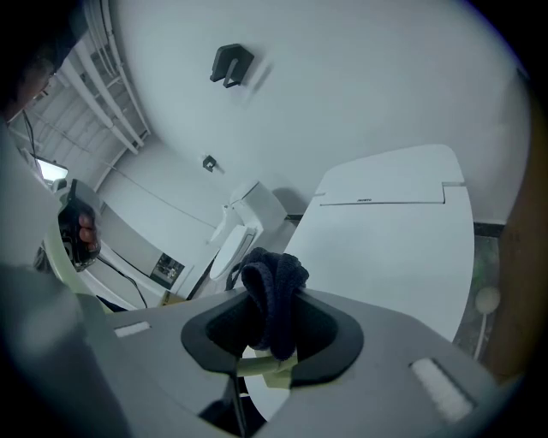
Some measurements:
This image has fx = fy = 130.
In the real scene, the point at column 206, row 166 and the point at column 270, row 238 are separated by 113.6 centimetres, point to point.
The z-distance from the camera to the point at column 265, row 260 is 10.2 centimetres.
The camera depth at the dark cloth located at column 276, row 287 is 9.0 centimetres.
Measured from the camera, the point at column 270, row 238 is 89.1 centimetres away.
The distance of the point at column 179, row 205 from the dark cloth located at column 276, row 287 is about 276.1 centimetres.
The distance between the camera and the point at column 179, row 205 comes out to 214.5 centimetres.
